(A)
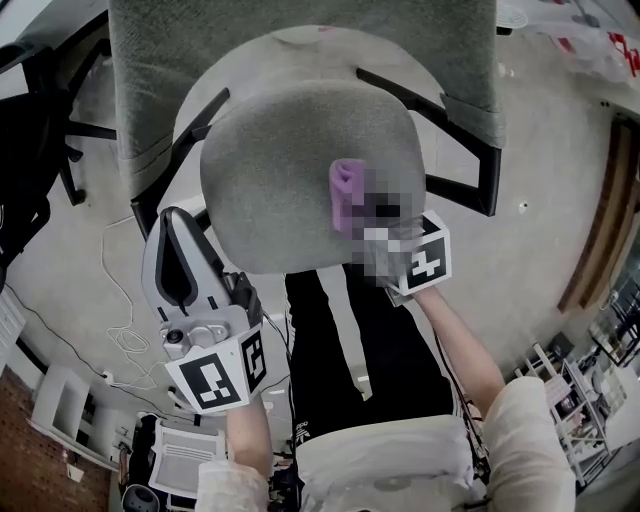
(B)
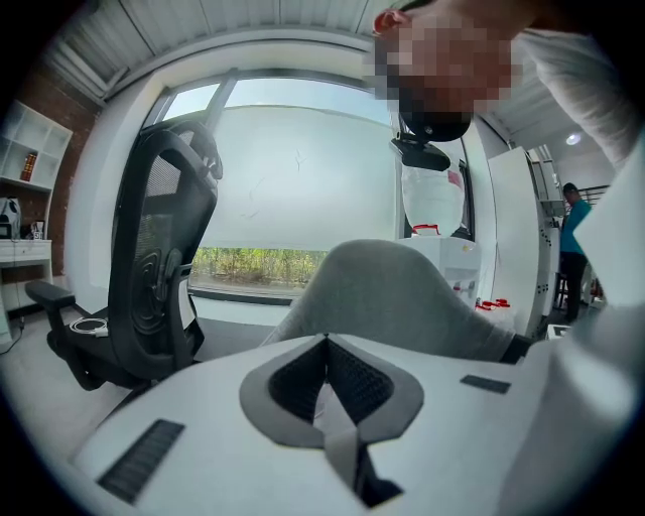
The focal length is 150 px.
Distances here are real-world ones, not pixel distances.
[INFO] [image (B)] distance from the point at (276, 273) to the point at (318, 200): 608 millimeters
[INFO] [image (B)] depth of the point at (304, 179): 1020 millimeters
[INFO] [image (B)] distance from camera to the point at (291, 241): 1032 millimeters
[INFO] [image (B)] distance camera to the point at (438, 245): 409 millimeters
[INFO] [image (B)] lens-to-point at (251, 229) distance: 988 millimeters
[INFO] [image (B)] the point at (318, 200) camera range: 1041 millimeters
